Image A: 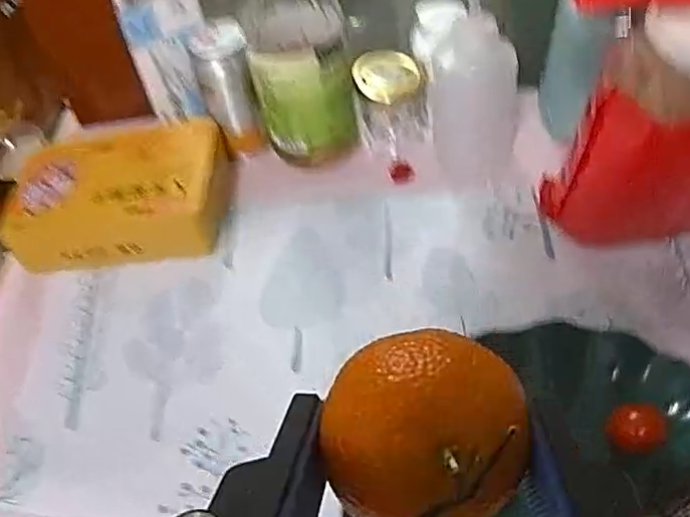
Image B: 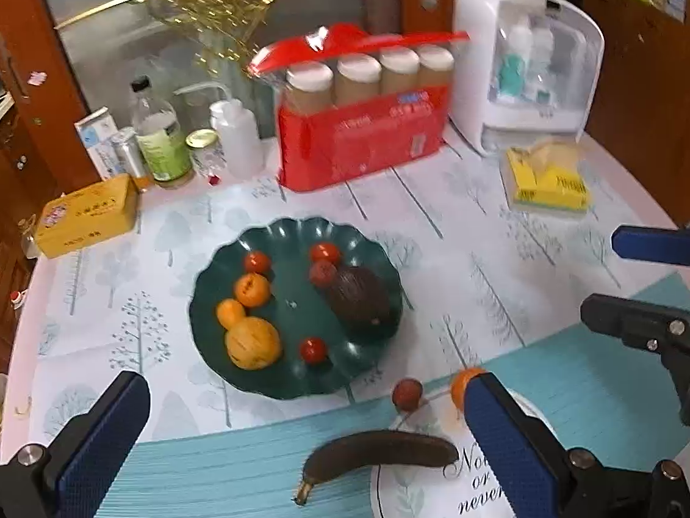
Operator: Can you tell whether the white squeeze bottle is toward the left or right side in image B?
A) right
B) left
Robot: B
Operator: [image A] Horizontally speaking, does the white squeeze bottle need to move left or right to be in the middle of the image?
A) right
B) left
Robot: B
